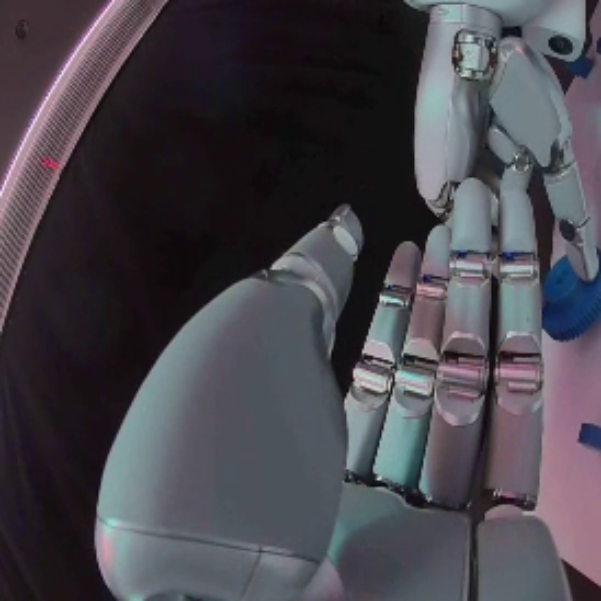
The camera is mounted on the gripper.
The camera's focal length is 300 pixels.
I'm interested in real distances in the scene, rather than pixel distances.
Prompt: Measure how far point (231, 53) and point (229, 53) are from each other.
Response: Roughly 1.0 cm.

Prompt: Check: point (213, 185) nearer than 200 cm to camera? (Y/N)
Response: Y.

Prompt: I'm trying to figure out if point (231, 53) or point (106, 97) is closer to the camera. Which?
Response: Point (231, 53).

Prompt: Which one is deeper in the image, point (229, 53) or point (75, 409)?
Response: Point (229, 53).

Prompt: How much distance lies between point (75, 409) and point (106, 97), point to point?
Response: Roughly 109.4 cm.

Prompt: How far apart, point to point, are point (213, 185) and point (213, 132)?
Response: Roughly 16.7 cm.

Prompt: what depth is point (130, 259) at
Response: Roughly 76.4 cm.

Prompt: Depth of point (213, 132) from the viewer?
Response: Roughly 81.9 cm.

